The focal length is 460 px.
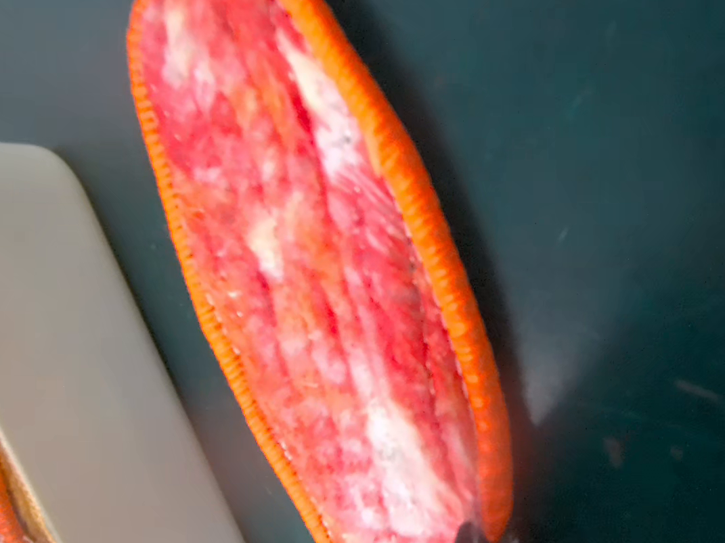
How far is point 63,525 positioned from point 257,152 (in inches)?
4.32

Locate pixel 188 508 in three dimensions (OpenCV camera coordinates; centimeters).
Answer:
(-5.5, 7.3, 16.5)

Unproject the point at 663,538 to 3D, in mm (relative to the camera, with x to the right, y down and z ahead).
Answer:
(51, 43, 67)

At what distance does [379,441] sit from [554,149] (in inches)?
2.62

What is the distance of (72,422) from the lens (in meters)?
0.148

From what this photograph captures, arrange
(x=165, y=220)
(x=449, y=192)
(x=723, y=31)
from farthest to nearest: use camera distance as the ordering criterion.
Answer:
1. (x=165, y=220)
2. (x=449, y=192)
3. (x=723, y=31)

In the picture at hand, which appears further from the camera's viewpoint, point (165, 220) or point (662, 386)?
point (165, 220)

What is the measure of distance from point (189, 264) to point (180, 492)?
0.260 feet

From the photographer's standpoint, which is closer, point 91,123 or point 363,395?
point 363,395

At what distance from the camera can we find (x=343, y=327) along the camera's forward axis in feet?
0.317

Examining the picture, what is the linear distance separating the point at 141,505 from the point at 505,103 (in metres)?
0.152

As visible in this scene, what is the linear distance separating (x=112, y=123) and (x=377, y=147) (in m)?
0.100

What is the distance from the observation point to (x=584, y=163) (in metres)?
0.062

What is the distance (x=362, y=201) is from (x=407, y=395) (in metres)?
0.036

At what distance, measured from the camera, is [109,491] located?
15.0 centimetres

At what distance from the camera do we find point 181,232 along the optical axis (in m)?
0.127

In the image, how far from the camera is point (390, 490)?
101mm

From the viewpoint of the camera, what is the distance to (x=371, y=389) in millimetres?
96

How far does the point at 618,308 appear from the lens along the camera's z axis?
0.063 m

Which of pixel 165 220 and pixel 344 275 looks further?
pixel 165 220

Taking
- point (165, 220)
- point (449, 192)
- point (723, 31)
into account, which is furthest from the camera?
point (165, 220)

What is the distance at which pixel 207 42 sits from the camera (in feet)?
0.327

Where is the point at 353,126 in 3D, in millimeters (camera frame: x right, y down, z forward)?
(-1, -23, 81)
